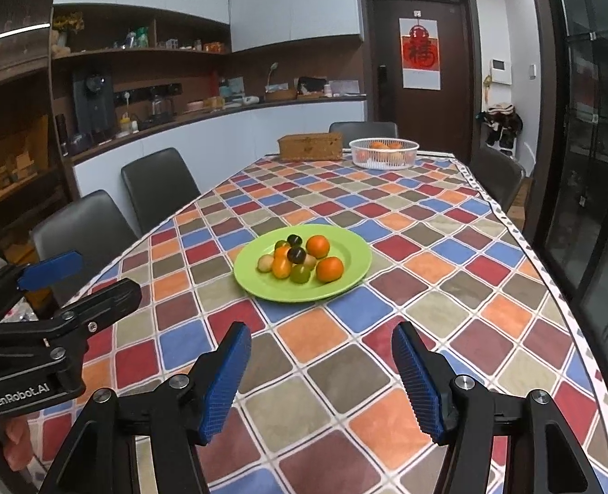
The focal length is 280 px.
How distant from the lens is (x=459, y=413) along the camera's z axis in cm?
6.4

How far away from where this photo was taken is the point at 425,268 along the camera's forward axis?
423mm

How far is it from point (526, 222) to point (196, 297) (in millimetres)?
2190

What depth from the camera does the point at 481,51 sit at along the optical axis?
153.6cm

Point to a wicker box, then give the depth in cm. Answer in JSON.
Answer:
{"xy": [311, 146], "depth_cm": 108.1}

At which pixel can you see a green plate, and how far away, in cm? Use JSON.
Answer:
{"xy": [354, 269], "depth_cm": 41.2}

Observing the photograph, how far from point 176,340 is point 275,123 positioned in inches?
81.25

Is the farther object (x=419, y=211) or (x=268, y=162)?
(x=268, y=162)

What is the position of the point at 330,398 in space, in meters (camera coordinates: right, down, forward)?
(0.025, 0.151, 0.254)

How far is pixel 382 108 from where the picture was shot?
7.268ft

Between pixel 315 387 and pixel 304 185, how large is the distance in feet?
2.146

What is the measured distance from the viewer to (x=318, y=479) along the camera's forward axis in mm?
179

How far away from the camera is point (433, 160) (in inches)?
40.50

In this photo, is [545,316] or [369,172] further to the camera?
[369,172]

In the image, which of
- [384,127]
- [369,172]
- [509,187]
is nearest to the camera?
[509,187]

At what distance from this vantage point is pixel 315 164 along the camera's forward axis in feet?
3.467

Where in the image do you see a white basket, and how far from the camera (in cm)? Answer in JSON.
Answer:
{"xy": [384, 153], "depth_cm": 88.8}

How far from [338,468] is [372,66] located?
2.518m

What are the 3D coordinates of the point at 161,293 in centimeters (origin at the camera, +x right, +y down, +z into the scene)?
(-24.4, 7.8, 43.5)

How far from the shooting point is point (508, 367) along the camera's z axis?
0.780 ft
